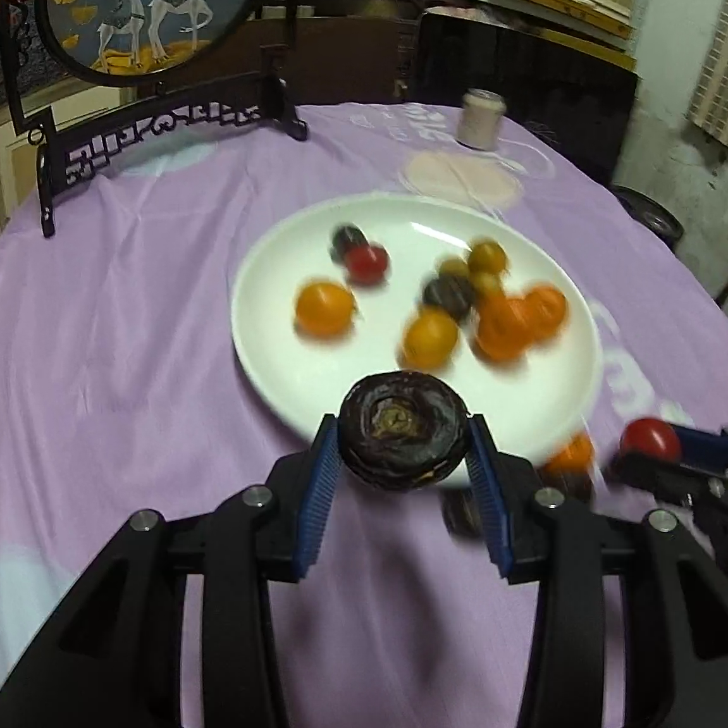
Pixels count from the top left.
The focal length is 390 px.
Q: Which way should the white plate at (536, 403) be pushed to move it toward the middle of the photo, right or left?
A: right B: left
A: B
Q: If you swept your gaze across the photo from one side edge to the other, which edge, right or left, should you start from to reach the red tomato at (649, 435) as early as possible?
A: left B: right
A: B
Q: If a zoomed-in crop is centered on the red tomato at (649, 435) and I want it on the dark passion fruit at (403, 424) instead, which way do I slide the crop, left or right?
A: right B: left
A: B
